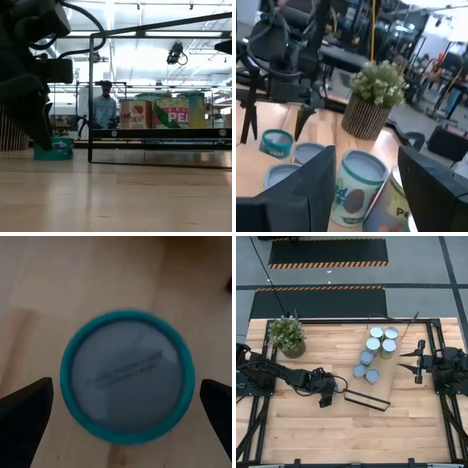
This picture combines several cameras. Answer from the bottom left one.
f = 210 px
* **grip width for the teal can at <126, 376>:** 6.4 centimetres.
